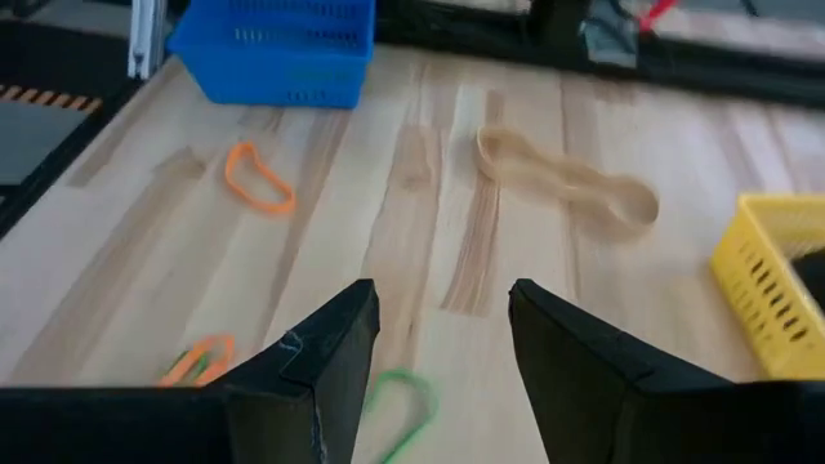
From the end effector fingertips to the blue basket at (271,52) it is 27.8cm.
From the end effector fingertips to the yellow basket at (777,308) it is 23.4cm.
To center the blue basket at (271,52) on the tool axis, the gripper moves 11.5cm to the left and 6.9cm up.
